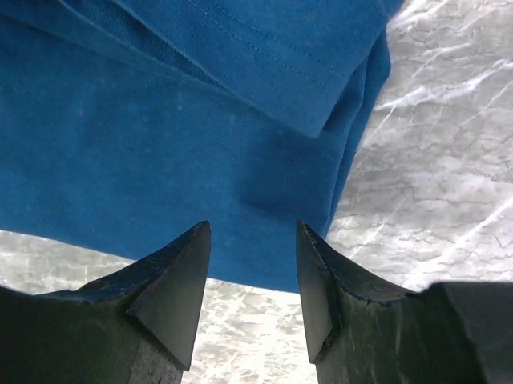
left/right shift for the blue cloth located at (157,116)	Left 1.9 inches
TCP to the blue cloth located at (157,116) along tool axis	1.9 inches
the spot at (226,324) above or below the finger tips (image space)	Below
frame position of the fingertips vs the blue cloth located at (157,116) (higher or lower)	Lower
